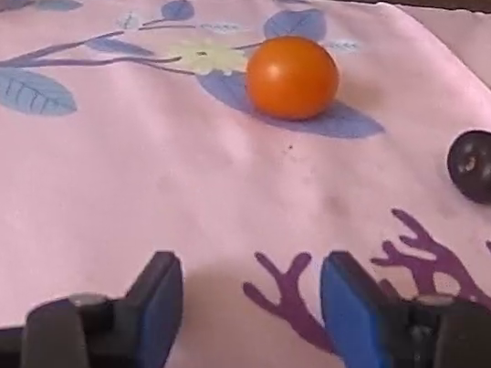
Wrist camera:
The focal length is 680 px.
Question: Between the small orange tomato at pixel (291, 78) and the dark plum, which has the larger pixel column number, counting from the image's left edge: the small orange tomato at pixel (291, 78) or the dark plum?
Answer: the dark plum

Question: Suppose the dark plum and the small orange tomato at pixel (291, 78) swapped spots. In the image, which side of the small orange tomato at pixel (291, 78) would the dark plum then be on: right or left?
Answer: left

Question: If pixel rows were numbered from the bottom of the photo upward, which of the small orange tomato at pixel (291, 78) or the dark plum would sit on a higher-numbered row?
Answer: the small orange tomato

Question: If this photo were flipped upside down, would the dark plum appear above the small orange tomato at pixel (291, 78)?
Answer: yes

